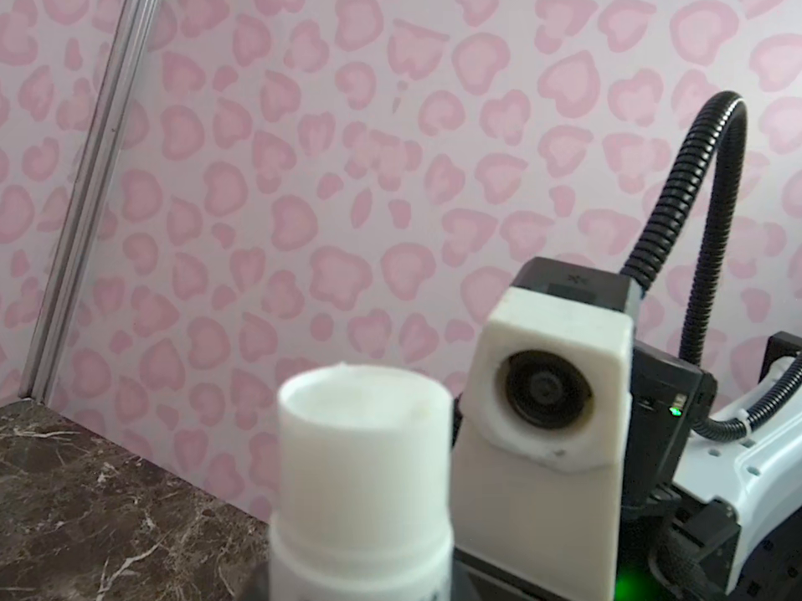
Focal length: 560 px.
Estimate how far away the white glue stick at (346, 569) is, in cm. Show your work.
Physical span ≈ 2.4 cm
Edge pixels: (269, 569), (450, 569)
Span in the image = 450 - 269 = 181 px
Distance = focal length × physical span / span in the image = 560 × 2.4 / 181 = 7.4 cm
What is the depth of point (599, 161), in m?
0.70
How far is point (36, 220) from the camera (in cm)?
75.2
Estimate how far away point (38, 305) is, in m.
0.81
